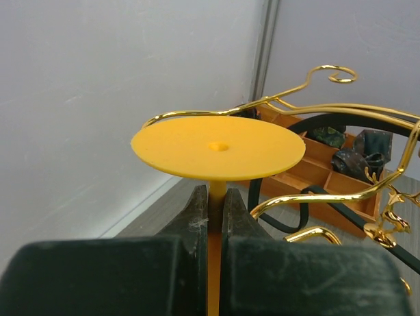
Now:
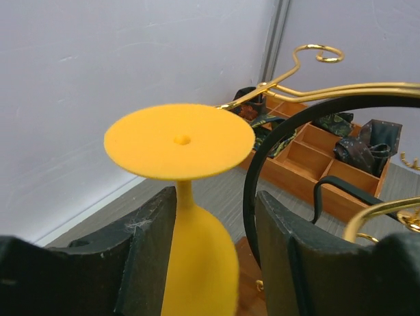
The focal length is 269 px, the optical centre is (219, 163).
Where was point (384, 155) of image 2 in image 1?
[379, 164]
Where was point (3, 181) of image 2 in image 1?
[13, 227]
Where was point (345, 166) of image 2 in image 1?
[343, 178]
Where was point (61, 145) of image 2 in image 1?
[68, 183]
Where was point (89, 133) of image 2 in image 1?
[95, 167]
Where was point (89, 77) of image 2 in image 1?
[93, 113]
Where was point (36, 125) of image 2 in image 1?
[44, 167]
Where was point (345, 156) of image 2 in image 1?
[342, 168]
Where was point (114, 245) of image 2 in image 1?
on the gripper
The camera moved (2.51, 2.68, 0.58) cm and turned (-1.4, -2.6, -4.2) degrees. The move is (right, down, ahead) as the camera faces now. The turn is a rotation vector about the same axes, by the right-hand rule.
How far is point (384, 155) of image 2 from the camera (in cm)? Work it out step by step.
Match in image 1: (379, 164)
Lens distortion: small
With the camera's turn undone = (379, 164) rotated by (1.4, 2.6, 4.2) degrees = (396, 170)
Disparity in y = 170 − 155 = 15 px
Pixels from centre = 170 − 163 = 7 px
Depth = (focal length × move down − pixels from centre × move ahead) / disparity = (269 × 2.68 − 7 × 0.58) / 15 = (720.92 − 4.06) / 15 = 716.86 / 15 = 47.8 cm
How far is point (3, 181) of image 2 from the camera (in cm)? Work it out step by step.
Match in image 1: (13, 227)
Lens distortion: small
With the camera's turn undone = (13, 227) rotated by (1.4, 2.6, 4.2) degrees = (29, 204)
Disparity in x = 29 − 3 = 26 px
Pixels from centre = 29 − 219 = -190 px
Depth = (focal length × move right − pixels from centre × move ahead) / disparity = (269 × 2.51 − (-190) × 0.58) / 26 = (675.19 − (-110.2)) / 26 = 785.39 / 26 = 30.2 cm
